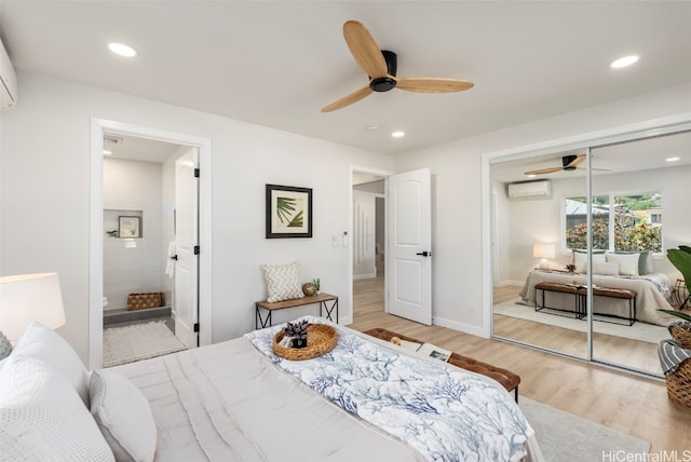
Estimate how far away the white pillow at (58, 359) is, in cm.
119.0
